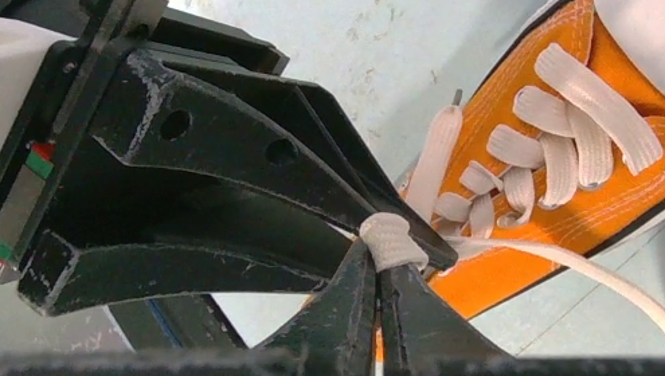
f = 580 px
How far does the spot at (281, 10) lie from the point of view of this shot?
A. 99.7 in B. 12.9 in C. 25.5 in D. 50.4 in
B.
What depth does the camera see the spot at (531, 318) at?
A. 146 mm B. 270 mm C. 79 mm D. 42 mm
B.
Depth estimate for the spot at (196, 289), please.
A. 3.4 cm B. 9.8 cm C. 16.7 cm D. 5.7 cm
C.
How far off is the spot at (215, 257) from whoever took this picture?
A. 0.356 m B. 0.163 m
B.
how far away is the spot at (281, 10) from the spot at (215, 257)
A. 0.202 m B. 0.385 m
A.
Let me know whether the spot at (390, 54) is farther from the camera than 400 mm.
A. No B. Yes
A.
